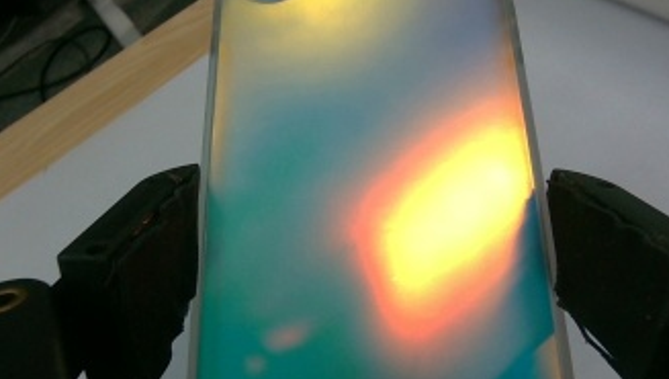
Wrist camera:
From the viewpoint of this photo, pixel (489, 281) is 83 millimeters away.
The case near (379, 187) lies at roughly 84 millimeters from the camera.
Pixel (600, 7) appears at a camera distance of 299 millimeters.
